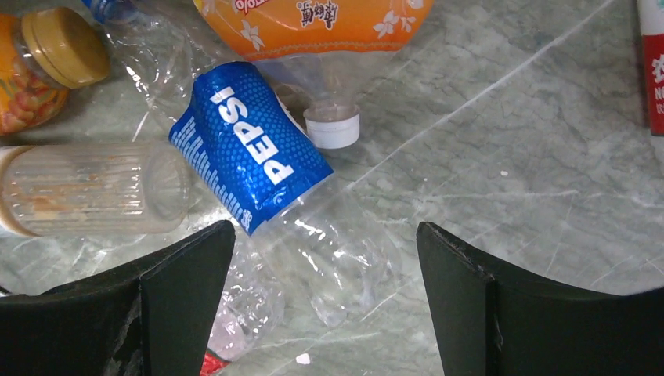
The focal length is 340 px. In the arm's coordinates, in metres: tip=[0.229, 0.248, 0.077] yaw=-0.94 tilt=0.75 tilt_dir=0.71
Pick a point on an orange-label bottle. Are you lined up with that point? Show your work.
Orange-label bottle: at (270, 29)
Where the gripper would land if it went straight down: (337, 202)
Offset right in the picture ≈ -0.022 m
Offset up in the picture ≈ 0.085 m
Picture right, in the arm's axes = (cos(yaw), sin(yaw)) = (cos(-0.94), sin(-0.94)) = (0.590, -0.808)
Picture up, in the arm's axes = (-sin(yaw), cos(yaw)) = (0.808, 0.590)
Move = offset right × picture right + offset up × picture up = -0.022 × (0.590, -0.808) + 0.085 × (0.808, 0.590) = (0.056, 0.068) m
New position = tip + move = (0.229, 0.248) + (0.056, 0.068) = (0.285, 0.316) m
Length of the move = √(0.056² + 0.068²) = 0.088 m
Lined up (within 0.02 m)? 0.088 ≥ 0.02, so no
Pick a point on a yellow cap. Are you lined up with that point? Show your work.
Yellow cap: at (63, 41)
Where the gripper would land if it went straight down: (337, 202)
Offset right in the picture ≈ -0.139 m
Offset up in the picture ≈ 0.090 m
Picture right, in the arm's axes = (cos(yaw), sin(yaw)) = (cos(-0.94), sin(-0.94)) = (0.590, -0.808)
Picture up, in the arm's axes = (-sin(yaw), cos(yaw)) = (0.808, 0.590)
Move = offset right × picture right + offset up × picture up = -0.139 × (0.590, -0.808) + 0.090 × (0.808, 0.590) = (-0.009, 0.165) m
New position = tip + move = (0.229, 0.248) + (-0.009, 0.165) = (0.220, 0.413) m
Length of the move = √((-0.009)² + 0.165²) = 0.165 m
Lined up (within 0.02 m)? 0.165 ≥ 0.02, so no
